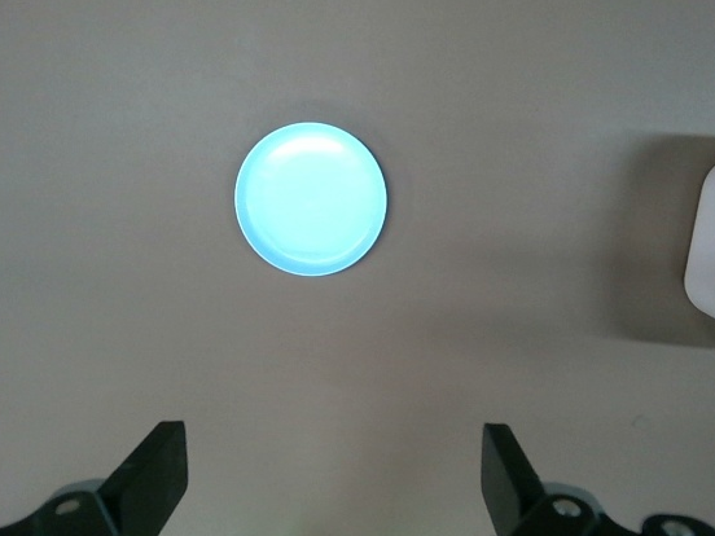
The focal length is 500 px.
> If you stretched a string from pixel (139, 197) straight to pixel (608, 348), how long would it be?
62.7 cm
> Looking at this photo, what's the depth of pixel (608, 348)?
63.4 cm
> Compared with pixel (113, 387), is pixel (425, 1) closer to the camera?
Yes
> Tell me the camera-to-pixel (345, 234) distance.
62.4 cm
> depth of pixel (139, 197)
63.8 cm
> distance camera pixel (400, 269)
63.3 cm
